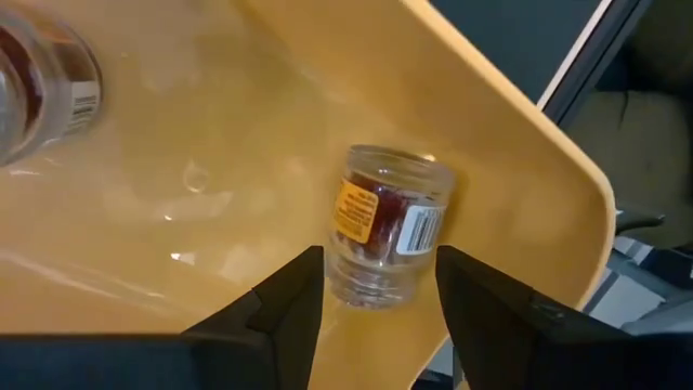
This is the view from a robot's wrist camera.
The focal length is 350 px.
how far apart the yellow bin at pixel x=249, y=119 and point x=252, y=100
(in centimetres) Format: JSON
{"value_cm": 0.7}

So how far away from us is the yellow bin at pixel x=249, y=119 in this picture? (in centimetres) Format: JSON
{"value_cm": 13.4}

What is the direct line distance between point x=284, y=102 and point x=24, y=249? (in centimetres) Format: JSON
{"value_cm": 11.2}

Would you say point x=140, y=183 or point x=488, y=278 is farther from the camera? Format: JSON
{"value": "point x=140, y=183"}

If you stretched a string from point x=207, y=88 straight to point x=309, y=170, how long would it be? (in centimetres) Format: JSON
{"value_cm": 5.0}

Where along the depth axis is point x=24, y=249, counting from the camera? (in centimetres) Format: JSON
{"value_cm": 13.0}

